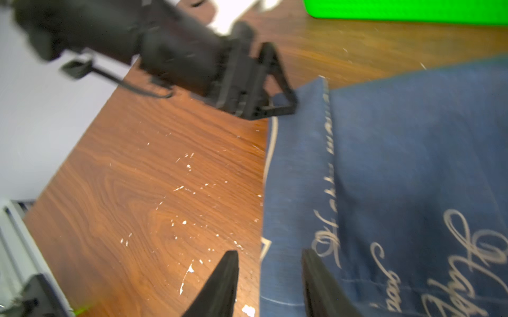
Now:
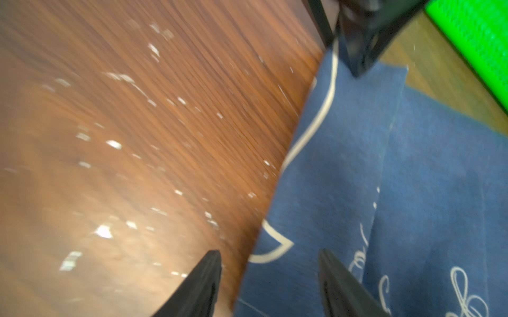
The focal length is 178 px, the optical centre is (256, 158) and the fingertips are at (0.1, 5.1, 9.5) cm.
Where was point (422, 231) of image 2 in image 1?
[410, 191]
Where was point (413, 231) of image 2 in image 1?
[398, 195]
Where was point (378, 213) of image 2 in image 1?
[349, 194]
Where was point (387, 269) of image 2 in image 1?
[375, 237]
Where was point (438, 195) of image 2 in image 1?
[416, 151]
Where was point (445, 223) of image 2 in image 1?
[429, 172]
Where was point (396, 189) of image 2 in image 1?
[364, 168]
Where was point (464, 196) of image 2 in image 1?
[442, 139]
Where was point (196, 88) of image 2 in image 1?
[211, 173]
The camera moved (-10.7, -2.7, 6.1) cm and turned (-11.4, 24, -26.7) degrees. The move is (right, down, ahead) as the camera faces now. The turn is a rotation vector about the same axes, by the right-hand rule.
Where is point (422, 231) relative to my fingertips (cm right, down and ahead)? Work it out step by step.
Match in image 1: (410, 191)
Lens distortion: small
Without the rotation = (410, 191) rotated by (11.4, -24, 26.7) degrees = (293, 189)
Shift in x = 293 - 422 = -129 px
Pixels from centre = 293 - 256 = 37 px
Depth = (focal length * move right - pixels from centre * move ahead) / shift = (178 * (-10.7) - 37 * 6.1) / (-129) = (-1904.6 - 225.7) / (-129) = -2130.3 / (-129) = 16.5 cm
Right of the camera ~ 15.4 cm
Down from the camera ~ 6.4 cm
Offset = (right, down, depth) - fingertips = (15.4, 6.4, 16.5) - (0.1, 5.1, 9.5) = (15.3, 1.3, 7.0) cm
Would the fingertips close on that exact spot? no
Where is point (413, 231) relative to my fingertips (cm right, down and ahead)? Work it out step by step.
Match in image 1: (398, 195)
Lens distortion: small
Without the rotation = (398, 195) rotated by (11.4, -24, 26.7) degrees = (285, 189)
Shift in x = 285 - 413 = -128 px
Pixels from centre = 285 - 256 = 29 px
Depth = (focal length * move right - pixels from centre * move ahead) / shift = (178 * (-10.7) - 29 * 6.1) / (-128) = (-1904.6 - 176.9) / (-128) = -2081.5 / (-128) = 16.3 cm
Right of the camera ~ 14.4 cm
Down from the camera ~ 6.2 cm
Offset = (right, down, depth) - fingertips = (14.4, 6.2, 16.3) - (0.1, 5.1, 9.5) = (14.3, 1.1, 6.8) cm
Would the fingertips close on that exact spot? no
